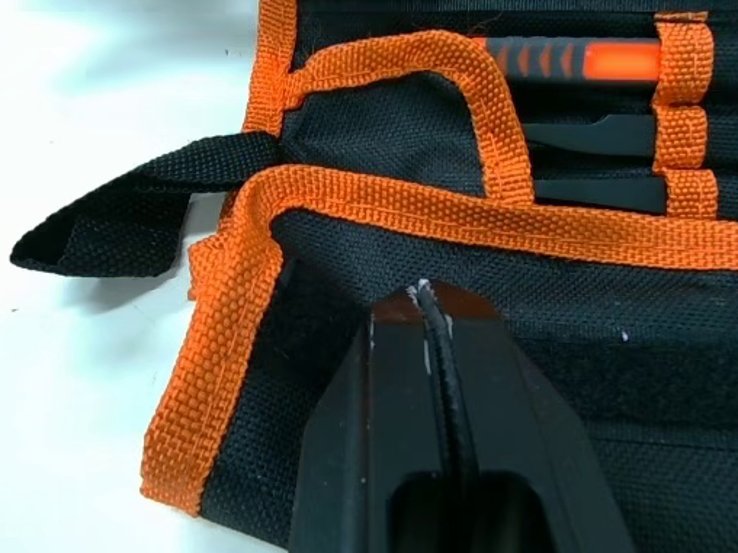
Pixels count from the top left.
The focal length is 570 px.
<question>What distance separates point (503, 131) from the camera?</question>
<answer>about 11.6 centimeters</answer>
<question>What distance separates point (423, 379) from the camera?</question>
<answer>about 6.8 centimeters</answer>
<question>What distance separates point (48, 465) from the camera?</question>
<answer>about 9.7 centimeters</answer>
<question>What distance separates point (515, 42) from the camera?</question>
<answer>about 12.1 centimeters</answer>
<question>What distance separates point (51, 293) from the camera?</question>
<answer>about 11.6 centimeters</answer>
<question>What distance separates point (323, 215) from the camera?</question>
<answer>about 11.2 centimeters</answer>
